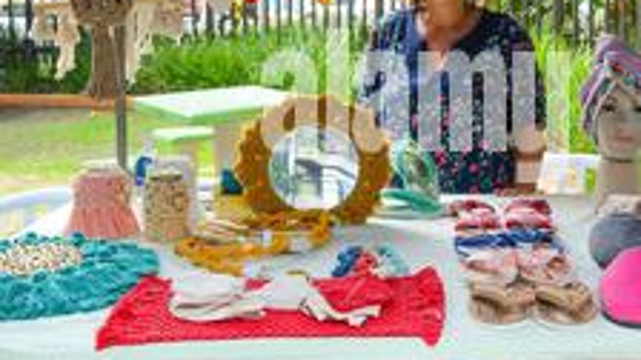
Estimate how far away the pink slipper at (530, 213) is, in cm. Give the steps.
Edge pixels: (502, 212), (552, 214)
Real size across the line of sight ≈ 10.2 cm
Apparent size = √((552 − 502)² + (214 − 212)²) = 50 px
Focal length ≈ 1130 px
Depth = focal length × real size / apparent size = 1130 × 10.2 / 50 = 230.5 cm
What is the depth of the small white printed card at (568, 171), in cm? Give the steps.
Edge pixels: (540, 173), (594, 173)
Real size across the line of sight ≈ 17.0 cm
Apparent size = 594 − 540 = 54 px
Depth = focal length × real size / apparent size = 1130 × 17.0 / 54 = 355.7 cm
